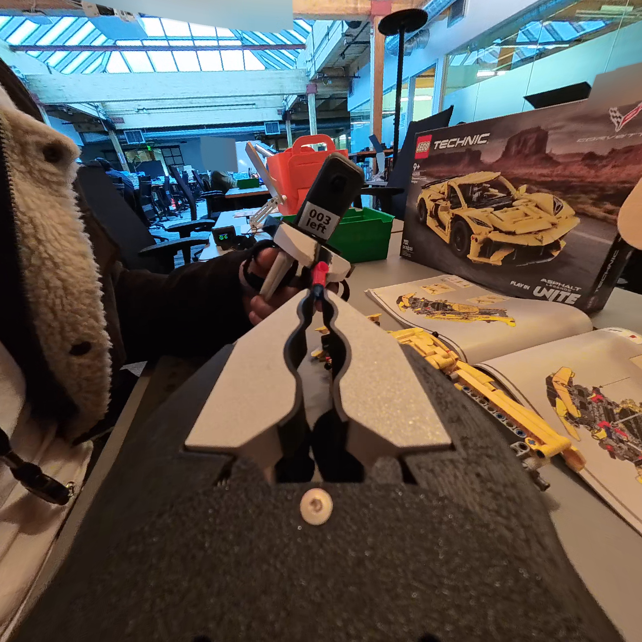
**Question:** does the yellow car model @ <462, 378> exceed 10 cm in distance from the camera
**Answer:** yes

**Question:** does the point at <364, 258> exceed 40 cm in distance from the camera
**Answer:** yes

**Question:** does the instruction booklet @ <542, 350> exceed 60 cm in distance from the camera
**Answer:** no

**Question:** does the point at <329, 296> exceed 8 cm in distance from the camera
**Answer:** yes

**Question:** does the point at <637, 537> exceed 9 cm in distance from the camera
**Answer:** yes

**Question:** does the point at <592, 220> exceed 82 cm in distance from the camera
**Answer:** no

